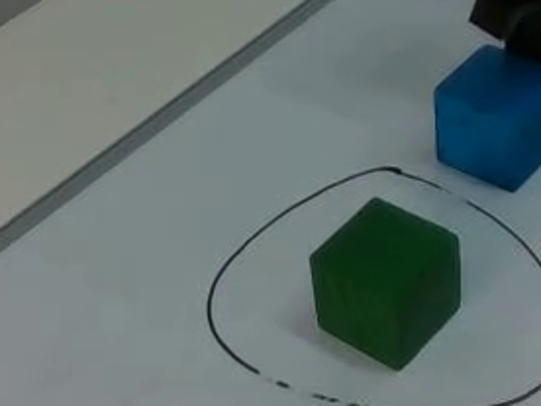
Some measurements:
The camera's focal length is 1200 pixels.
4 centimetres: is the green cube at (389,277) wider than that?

Yes

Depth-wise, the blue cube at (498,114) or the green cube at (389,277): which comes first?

The green cube

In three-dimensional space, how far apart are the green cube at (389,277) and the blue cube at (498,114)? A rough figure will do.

13 centimetres

